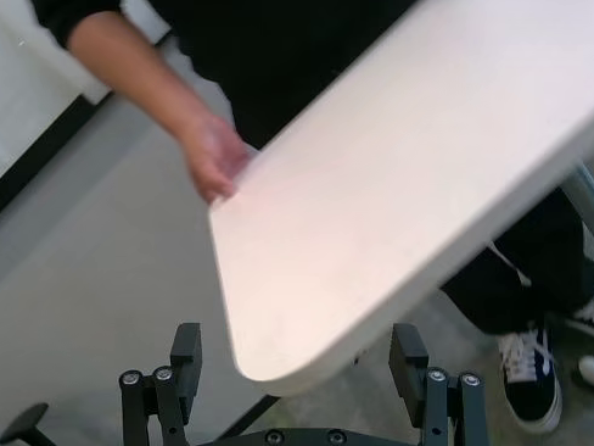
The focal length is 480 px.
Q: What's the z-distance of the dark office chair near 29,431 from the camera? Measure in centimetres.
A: Approximately 124.5cm
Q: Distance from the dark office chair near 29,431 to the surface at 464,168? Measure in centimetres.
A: Approximately 140.4cm
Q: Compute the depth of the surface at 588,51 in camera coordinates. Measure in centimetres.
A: Approximately 26.7cm
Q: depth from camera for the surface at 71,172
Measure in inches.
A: Approximately 46.3in
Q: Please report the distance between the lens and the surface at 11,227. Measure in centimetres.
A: Approximately 118.9cm
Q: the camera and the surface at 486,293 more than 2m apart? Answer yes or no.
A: No
